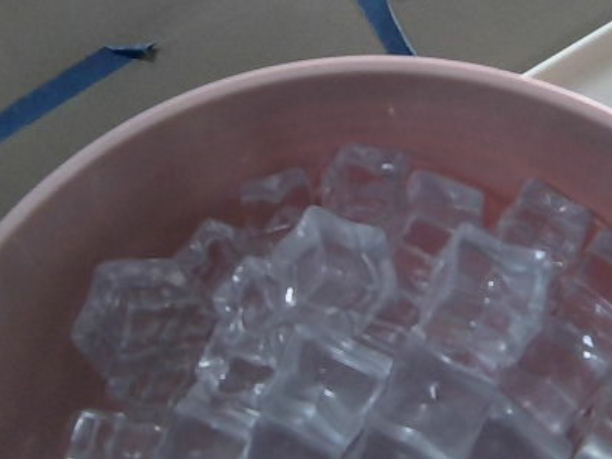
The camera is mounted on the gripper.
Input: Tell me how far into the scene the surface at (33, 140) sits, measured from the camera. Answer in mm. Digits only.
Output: 284
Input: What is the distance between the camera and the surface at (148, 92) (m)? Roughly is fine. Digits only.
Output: 0.28
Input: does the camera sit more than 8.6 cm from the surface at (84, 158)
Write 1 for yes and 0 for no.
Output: 1
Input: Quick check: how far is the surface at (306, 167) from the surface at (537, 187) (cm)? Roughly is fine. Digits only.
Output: 7
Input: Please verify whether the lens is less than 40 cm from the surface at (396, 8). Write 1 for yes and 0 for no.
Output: 1
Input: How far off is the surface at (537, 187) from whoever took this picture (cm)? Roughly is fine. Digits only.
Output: 19
